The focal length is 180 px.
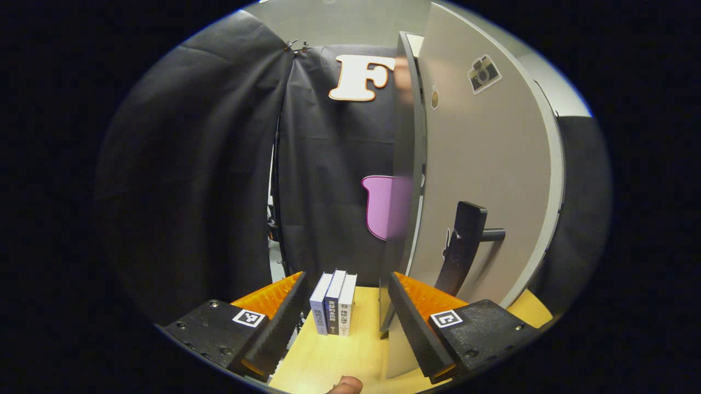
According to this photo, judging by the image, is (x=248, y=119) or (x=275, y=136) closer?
(x=248, y=119)

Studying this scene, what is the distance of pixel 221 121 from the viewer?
1.153ft

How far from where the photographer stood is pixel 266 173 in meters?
0.574

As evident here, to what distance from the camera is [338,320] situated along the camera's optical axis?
40.3cm

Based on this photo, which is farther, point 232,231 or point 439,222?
point 232,231

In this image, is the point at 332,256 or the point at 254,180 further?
the point at 332,256

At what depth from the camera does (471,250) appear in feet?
0.314

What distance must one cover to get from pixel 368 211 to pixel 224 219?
513 mm

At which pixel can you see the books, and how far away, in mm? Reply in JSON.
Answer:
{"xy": [334, 301], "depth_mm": 387}

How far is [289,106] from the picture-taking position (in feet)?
1.860

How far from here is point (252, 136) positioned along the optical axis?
48.6cm

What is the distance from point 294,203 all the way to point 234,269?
376 millimetres

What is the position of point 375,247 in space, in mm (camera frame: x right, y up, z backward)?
(105, -221, -693)

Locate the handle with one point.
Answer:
(465, 247)

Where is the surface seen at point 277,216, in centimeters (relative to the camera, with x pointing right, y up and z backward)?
(-28.4, -7.4, -64.7)

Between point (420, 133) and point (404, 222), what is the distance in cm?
19.0

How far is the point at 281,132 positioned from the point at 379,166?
15.69 inches

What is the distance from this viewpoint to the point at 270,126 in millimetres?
540

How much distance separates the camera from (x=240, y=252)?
0.508 m
